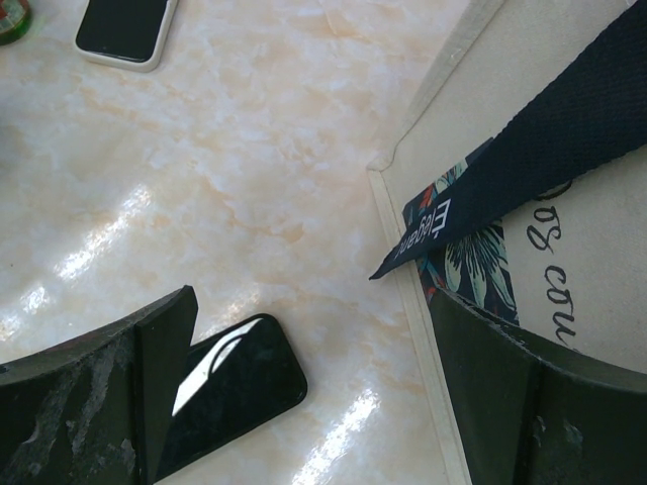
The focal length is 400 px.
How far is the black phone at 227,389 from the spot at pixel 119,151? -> 22.3 cm.
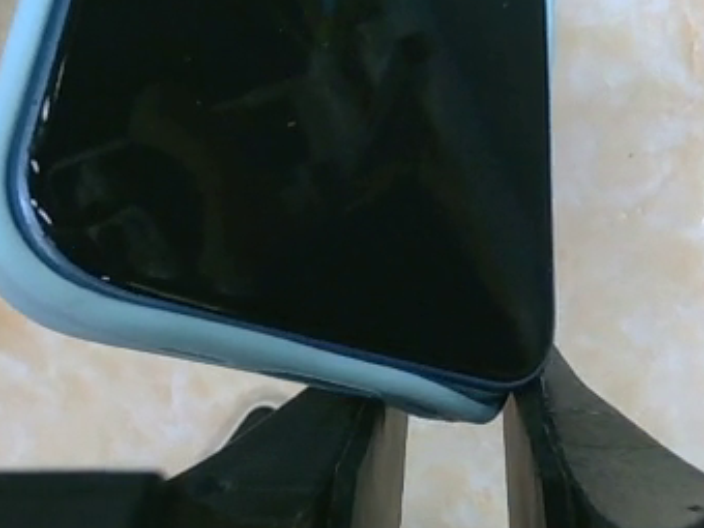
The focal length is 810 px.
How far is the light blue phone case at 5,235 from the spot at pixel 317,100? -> 3.8 cm.
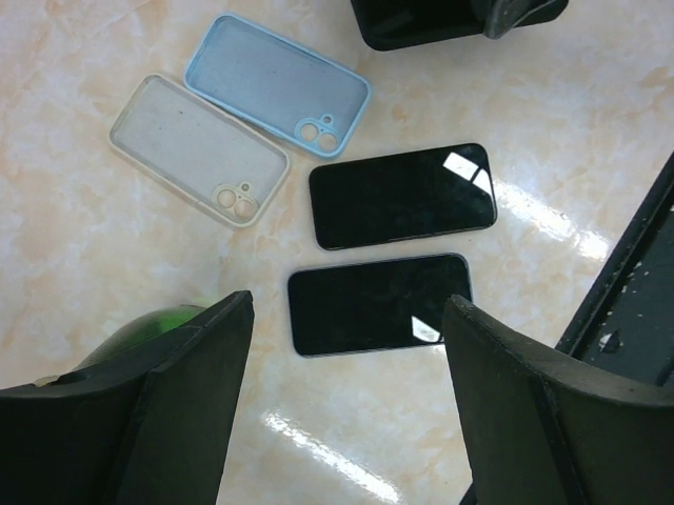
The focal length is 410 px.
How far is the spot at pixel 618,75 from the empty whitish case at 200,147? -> 35.7 cm.
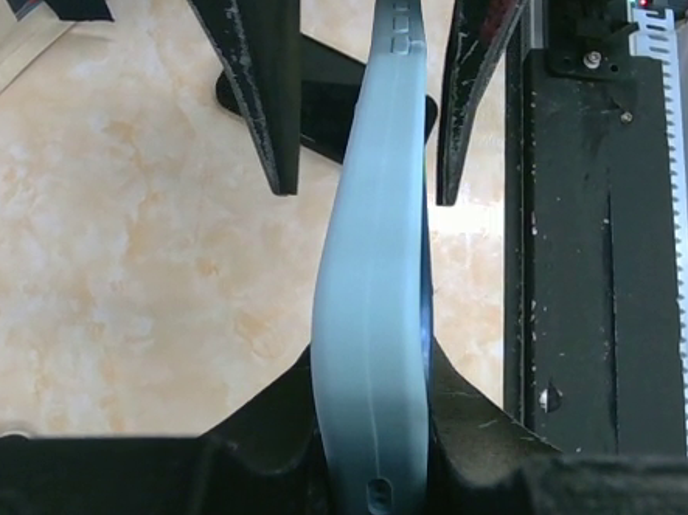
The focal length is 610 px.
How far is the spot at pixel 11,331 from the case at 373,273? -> 38.0 cm.
